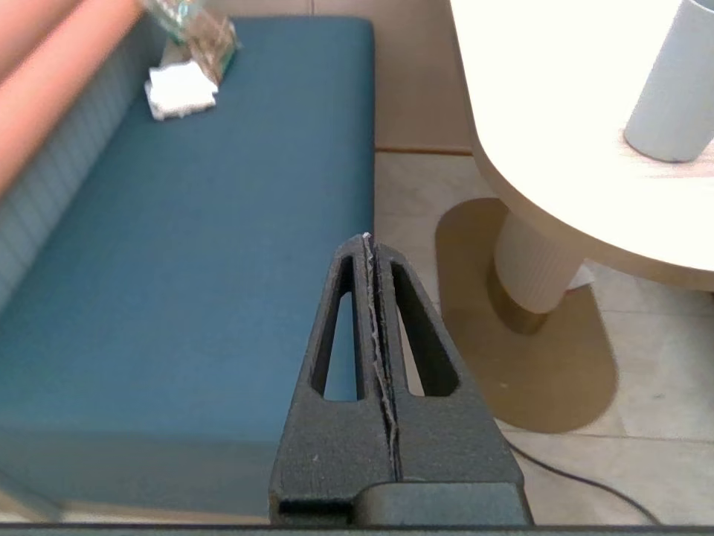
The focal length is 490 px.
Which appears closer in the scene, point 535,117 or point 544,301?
point 535,117

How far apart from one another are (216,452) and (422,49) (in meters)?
1.41

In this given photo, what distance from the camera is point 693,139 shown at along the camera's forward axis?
0.41 meters

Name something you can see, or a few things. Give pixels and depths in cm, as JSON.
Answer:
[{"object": "cup", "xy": [692, 81], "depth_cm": 37.2}]

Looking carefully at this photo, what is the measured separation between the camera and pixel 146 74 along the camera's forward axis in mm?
1122

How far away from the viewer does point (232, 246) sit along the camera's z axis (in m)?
0.77

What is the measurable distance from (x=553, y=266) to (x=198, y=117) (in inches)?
32.60

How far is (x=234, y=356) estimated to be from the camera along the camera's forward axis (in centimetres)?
63.8

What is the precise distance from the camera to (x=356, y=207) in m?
0.85

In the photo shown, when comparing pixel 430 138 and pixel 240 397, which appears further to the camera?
pixel 430 138

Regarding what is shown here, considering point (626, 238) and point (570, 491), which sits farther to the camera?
point (570, 491)

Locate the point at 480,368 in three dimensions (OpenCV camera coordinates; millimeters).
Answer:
(293, 239, 1179)

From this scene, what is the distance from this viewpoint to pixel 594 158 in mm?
425

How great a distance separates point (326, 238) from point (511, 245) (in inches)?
20.73

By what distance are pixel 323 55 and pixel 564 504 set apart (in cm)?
116.6

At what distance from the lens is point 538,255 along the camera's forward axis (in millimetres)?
1062

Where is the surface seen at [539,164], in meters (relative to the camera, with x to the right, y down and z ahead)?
(0.151, -0.086, 0.417)

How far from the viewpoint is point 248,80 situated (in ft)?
3.77
